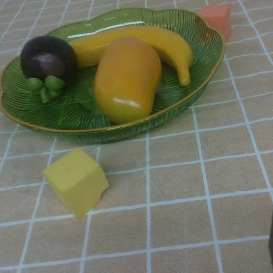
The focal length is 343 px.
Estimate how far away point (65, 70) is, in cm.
38.3
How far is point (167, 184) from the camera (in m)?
0.287
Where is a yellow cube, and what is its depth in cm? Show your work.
Location: (76, 181)
Edge pixels: (58, 159), (98, 202)
Span in the image = √((98 - 58)² + (202 - 159)²) = 59 px
Physical span ≈ 4.7 cm
Depth = focal length · physical span / span in the image = 343 · 4.7 / 59 = 27.3 cm
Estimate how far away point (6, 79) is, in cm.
38.3
